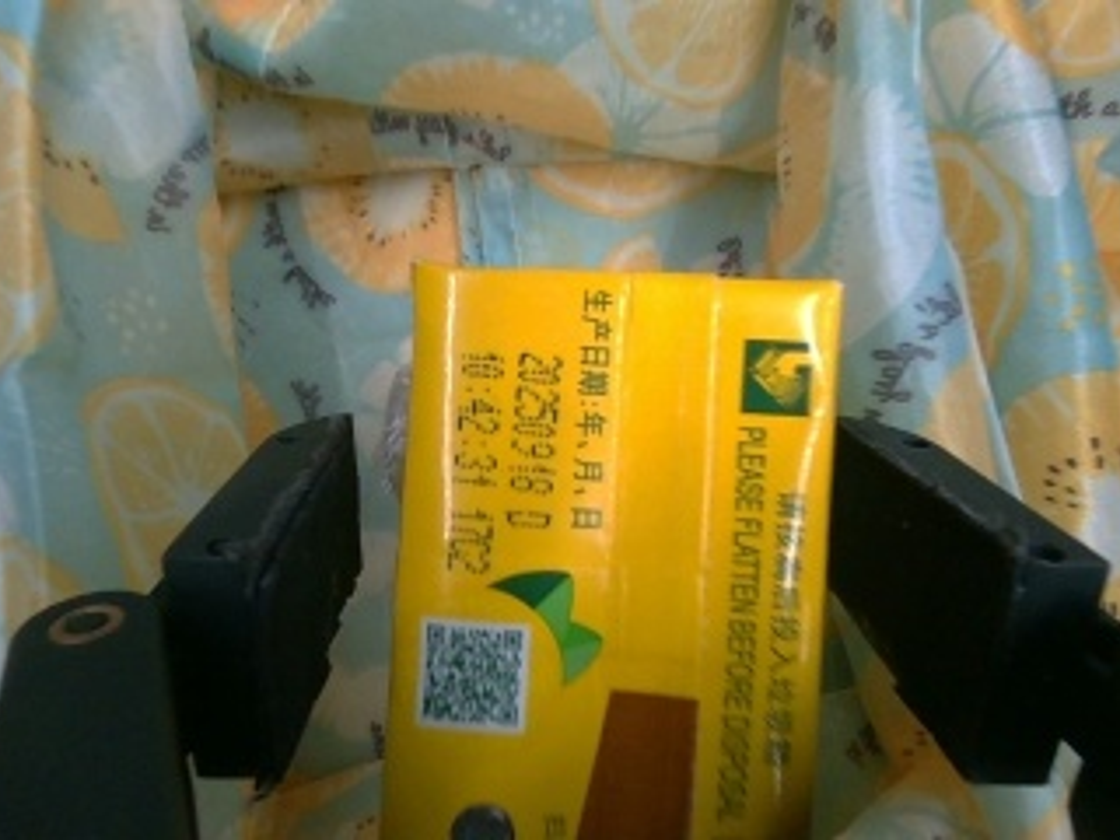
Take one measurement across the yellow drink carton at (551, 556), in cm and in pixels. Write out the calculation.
True size ≈ 4.5 cm
Edge pixels: (400, 548), (823, 571)
Apparent size = √((823 - 400)² + (571 - 548)²) = 424 px
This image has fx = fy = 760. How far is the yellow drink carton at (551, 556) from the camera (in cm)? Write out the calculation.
Distance = focal length · true size / apparent size = 760 · 4.5 / 424 = 8.1 cm
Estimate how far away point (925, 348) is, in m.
0.113
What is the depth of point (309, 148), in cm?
16.3
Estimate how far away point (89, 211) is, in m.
0.126
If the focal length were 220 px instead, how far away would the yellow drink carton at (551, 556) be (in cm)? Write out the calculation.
Distance = focal length · true size / apparent size = 220 · 4.5 / 424 = 2.3 cm
